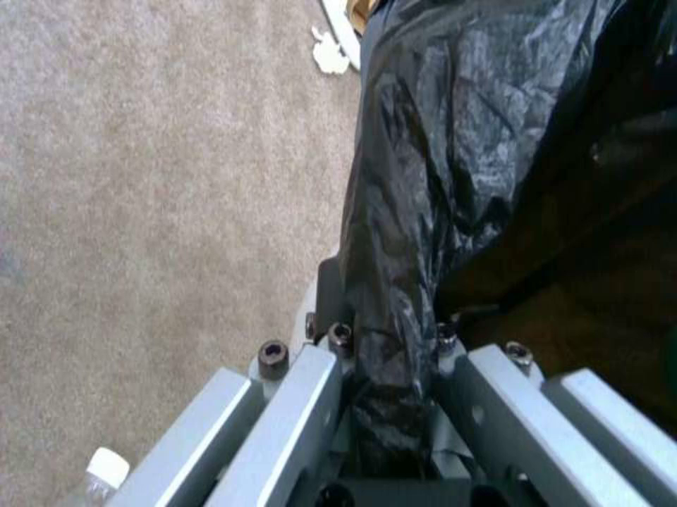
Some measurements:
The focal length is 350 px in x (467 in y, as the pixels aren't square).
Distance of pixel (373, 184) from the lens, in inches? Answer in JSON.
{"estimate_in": 4.3}
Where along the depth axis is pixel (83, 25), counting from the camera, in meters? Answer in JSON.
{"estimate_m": 0.426}
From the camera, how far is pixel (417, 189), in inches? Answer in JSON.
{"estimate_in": 4.2}
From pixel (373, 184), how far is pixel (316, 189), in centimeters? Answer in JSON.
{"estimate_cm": 55.8}
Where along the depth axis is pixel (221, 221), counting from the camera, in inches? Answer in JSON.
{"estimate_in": 19.7}
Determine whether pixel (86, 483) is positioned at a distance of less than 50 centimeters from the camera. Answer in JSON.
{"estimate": true}
